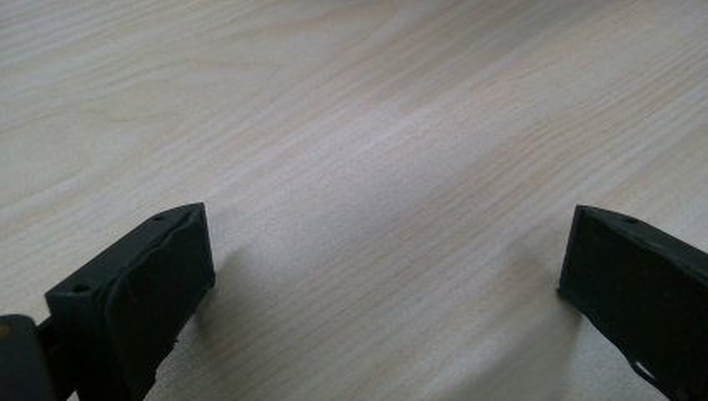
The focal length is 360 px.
I wonder if the spot at [573, 336] is further away from the camera than the spot at [456, 44].
No.
Which is further into the scene, the spot at [680, 92] or the spot at [144, 288]?
The more distant is the spot at [680, 92].
Determine whether the spot at [273, 271] is positioned at a distance of less than 0.04 meters from the camera.
No.
Is the spot at [573, 186] nearer the camera than the spot at [92, 34], or is it the reverse?
The spot at [573, 186], by the look of it.
How far from the spot at [573, 336] is the spot at [273, 271]? [m]
0.080 meters
How far is the spot at [144, 288] away from the spot at [573, 186]? [m]
approx 0.115 meters
